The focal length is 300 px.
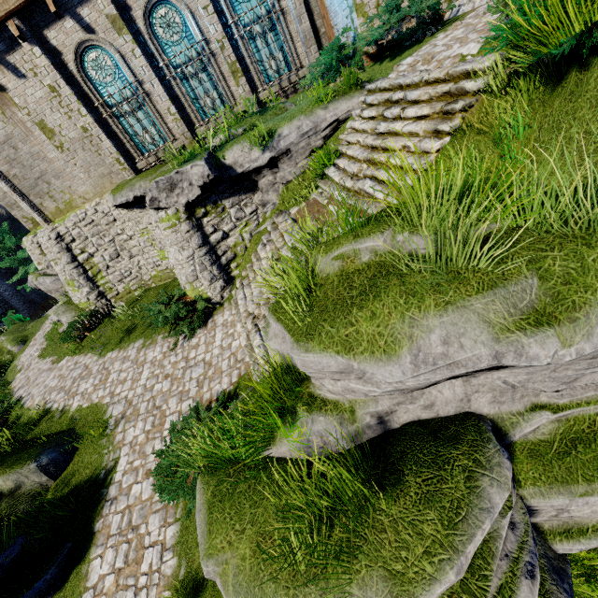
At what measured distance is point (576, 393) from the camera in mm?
3160

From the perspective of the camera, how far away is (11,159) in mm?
12305

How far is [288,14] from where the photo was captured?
1120 cm

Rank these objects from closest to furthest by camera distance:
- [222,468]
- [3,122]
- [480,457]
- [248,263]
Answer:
[480,457] < [222,468] < [248,263] < [3,122]

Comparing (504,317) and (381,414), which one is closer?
(504,317)

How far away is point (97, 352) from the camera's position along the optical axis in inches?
467

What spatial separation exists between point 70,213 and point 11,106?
4127 mm

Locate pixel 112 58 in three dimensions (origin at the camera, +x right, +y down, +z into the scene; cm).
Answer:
(-696, -898, 1116)

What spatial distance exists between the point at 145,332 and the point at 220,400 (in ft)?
20.7

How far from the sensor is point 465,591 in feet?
7.86

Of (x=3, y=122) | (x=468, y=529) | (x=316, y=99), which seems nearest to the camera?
(x=468, y=529)

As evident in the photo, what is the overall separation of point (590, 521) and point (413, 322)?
2988 millimetres

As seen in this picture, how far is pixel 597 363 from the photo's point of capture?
2.65 meters

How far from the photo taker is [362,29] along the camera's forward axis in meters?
9.46

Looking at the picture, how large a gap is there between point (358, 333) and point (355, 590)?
6.86 ft

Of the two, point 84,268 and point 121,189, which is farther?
point 84,268

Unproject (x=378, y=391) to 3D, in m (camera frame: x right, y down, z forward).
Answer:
(0.79, 0.91, 2.96)

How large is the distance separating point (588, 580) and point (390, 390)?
12.0ft

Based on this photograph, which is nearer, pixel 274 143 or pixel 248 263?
pixel 274 143

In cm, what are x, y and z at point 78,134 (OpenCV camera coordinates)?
(-901, -673, 1220)

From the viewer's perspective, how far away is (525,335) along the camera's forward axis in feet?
7.86

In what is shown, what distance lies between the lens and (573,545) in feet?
10.2

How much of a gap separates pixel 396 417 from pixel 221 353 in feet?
19.9
